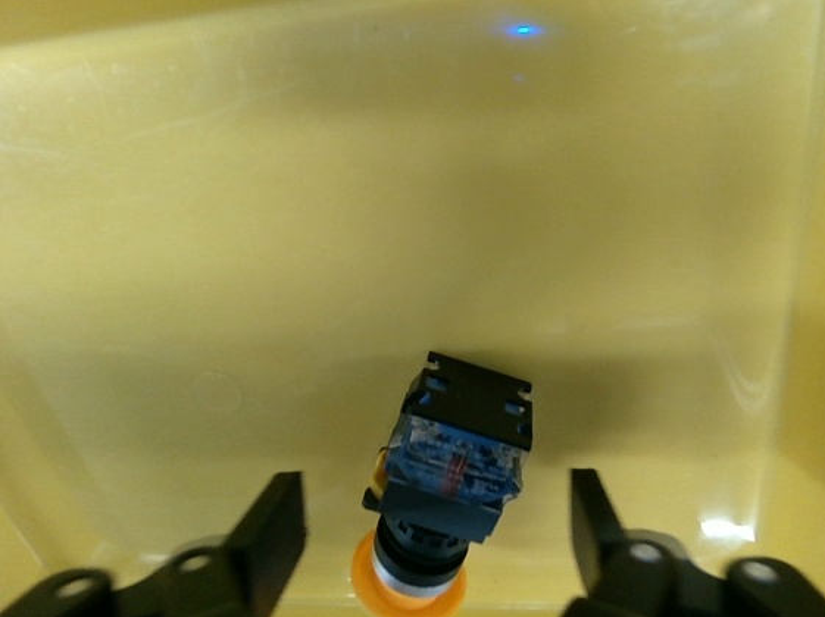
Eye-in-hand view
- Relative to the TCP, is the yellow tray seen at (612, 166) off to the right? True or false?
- true
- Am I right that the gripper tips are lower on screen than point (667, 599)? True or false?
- false
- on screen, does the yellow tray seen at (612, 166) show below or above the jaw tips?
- above
